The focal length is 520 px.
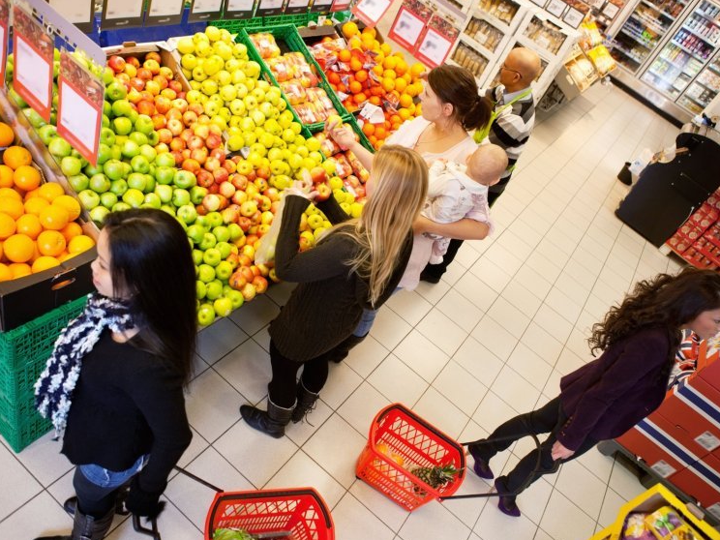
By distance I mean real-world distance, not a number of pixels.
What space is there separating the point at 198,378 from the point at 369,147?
2038mm

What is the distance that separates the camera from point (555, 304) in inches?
204

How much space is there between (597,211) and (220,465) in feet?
19.7

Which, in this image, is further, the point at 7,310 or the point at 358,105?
the point at 358,105

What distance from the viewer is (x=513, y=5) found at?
18.3 ft

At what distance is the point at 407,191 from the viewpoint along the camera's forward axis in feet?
6.66

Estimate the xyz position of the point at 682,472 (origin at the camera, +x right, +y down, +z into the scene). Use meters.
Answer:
(2.34, 1.47, 3.76)

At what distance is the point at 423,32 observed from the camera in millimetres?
3643

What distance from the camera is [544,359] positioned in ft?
14.9

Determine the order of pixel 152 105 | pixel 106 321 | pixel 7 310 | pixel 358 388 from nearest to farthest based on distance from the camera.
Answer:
pixel 106 321, pixel 7 310, pixel 152 105, pixel 358 388

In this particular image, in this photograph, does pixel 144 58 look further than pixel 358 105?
No

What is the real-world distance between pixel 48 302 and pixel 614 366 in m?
2.45

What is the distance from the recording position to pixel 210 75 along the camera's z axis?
315cm

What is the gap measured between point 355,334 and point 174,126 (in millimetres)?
1631

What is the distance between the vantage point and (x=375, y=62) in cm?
416

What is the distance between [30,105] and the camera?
7.08ft

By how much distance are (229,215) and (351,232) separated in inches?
42.1

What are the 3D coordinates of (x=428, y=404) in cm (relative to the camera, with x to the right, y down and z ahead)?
(49, 96, 374)

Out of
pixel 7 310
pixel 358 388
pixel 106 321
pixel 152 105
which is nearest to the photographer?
pixel 106 321

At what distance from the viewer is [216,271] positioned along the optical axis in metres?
2.83

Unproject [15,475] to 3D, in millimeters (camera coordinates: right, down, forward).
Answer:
(-1633, 973, 2485)

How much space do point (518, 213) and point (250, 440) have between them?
4.34m

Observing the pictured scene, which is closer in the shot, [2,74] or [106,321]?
[106,321]
